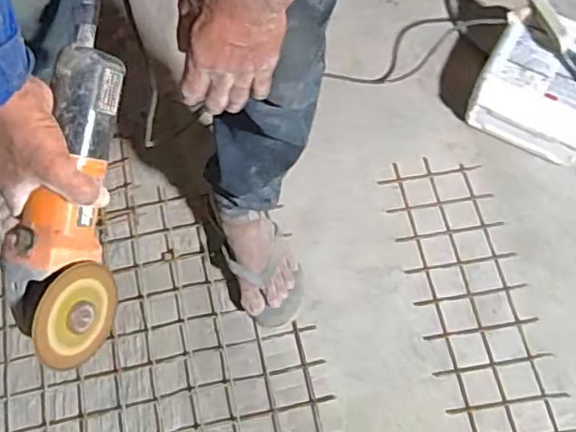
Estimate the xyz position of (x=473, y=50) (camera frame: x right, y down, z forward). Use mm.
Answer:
(351, -316, 1210)

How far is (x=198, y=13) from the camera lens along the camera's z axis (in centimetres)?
54.2

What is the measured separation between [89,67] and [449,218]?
0.70 meters

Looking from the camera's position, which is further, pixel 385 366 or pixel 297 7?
pixel 385 366

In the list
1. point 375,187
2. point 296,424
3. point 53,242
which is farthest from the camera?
point 375,187

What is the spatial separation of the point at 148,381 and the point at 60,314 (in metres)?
0.46

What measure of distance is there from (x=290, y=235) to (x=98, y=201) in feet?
1.70

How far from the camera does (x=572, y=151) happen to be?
1.07 metres

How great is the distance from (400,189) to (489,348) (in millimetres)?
296

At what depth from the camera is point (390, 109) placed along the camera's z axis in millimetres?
1178

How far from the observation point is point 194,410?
0.93m

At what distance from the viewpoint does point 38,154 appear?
0.51 m

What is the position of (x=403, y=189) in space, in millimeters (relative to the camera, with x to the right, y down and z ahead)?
(198, -45, 1091)

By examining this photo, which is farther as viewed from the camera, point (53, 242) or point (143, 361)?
point (143, 361)

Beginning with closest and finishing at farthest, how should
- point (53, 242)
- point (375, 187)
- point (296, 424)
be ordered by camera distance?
point (53, 242) < point (296, 424) < point (375, 187)

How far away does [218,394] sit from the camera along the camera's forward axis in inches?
37.10

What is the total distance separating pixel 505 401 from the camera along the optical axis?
3.072 feet

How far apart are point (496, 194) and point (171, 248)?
1.831 ft

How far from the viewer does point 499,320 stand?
38.94 inches

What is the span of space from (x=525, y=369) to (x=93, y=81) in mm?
750

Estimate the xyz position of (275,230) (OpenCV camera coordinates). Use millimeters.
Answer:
(-21, 22, 1023)

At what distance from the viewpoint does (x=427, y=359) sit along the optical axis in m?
0.96

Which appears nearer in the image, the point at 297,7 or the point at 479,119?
the point at 297,7
